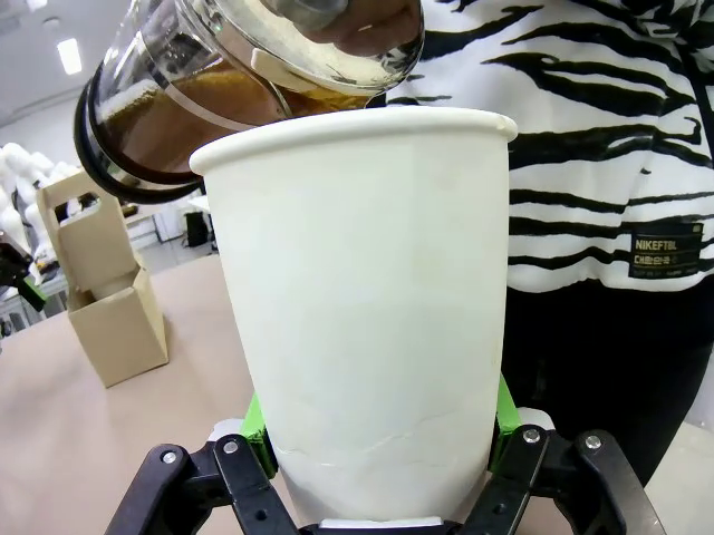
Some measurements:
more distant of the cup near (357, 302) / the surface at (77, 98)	surface at (77, 98)
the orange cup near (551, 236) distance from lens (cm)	not visible
